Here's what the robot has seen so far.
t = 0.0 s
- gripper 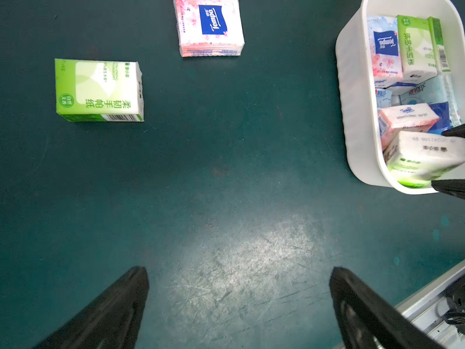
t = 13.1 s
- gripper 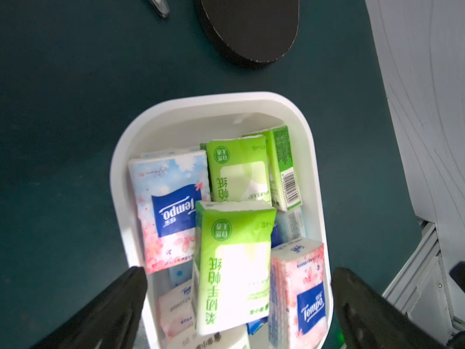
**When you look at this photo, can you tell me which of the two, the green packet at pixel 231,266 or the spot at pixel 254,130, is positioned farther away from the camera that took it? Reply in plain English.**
The spot at pixel 254,130 is the more distant one.

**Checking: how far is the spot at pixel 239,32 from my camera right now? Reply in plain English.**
Its depth is about 7.4 inches.

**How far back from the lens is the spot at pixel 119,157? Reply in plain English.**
Looks like 4.7 inches.

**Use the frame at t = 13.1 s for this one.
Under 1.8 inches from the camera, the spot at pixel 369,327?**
No

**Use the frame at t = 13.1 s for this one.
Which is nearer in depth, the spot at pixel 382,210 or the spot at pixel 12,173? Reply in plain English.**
The spot at pixel 12,173.

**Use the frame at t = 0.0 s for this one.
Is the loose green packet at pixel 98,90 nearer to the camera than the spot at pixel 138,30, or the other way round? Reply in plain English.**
Closer: the loose green packet at pixel 98,90

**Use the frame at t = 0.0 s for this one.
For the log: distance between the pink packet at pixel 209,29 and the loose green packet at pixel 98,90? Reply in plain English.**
About 5.1 inches apart.

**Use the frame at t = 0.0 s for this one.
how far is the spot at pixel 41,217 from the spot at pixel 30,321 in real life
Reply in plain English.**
I get 3.6 inches.

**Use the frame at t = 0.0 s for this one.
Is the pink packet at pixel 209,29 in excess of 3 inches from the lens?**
Yes

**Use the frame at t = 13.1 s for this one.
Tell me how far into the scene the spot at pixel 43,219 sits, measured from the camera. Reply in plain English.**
I'd estimate 6.1 inches.

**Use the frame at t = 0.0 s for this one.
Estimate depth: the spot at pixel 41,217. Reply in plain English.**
The camera is 8.0 inches from the spot at pixel 41,217.

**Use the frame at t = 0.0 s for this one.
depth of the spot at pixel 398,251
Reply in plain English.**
The depth is 11.0 inches.

